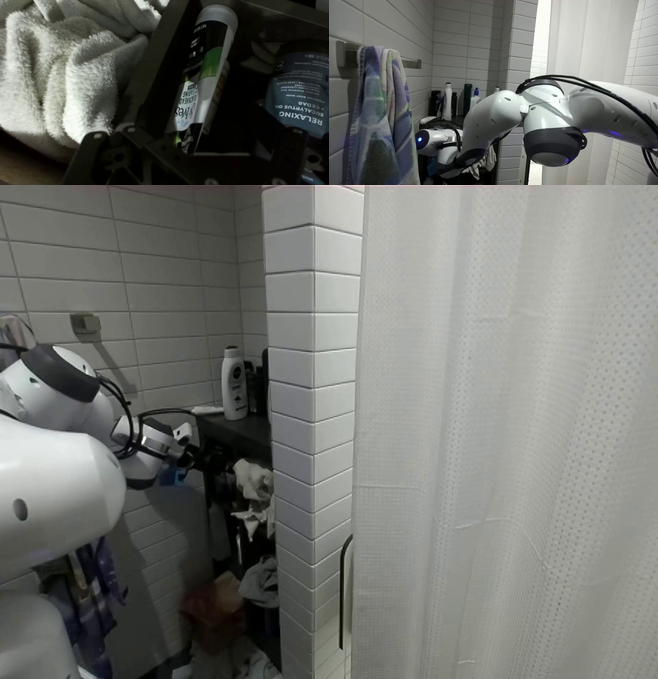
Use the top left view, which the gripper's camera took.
Query: For this image, determine the depth of the blue-grey body wash bottle located at (298, 95).
A: 12 in
B: 21 in
C: 7 in
Result: C
Query: Quick one: depth of the spot at pixel (146, 9)?
A: 4 in
B: 9 in
C: 2 in
D: 19 in
Result: B
Query: I need the actual distance from the fluffy pale towel located at (85, 82) to the blue-grey body wash bottle located at (298, 95), not the on-screen one.
A: 15 in
B: 4 in
C: 8 in
D: 29 in
Result: C
Query: Of the dark container located at (154, 59) and the spot at pixel (92, 103), which is a longer way from the camera?
A: the dark container located at (154, 59)
B: the spot at pixel (92, 103)
Result: A
